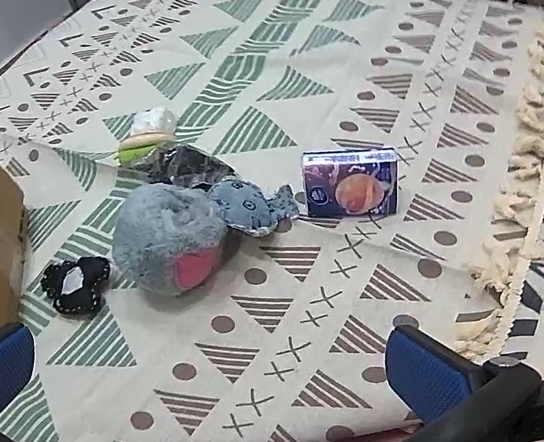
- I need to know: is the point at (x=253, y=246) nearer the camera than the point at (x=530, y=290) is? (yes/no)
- No.
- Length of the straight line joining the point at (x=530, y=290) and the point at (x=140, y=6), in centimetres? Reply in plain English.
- They're about 69.6 cm apart.
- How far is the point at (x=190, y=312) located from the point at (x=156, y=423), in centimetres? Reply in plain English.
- Roughly 9.4 cm.
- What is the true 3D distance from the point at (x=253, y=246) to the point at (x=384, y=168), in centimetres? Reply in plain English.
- 11.8 cm or so.
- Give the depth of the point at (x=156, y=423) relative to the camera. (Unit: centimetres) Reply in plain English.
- Depth: 34.0 cm.
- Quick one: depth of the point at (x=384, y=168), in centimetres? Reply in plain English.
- Its depth is about 40.2 cm.
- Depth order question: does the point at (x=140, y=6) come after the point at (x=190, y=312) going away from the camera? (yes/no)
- Yes.
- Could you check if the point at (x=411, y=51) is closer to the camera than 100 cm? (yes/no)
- Yes.
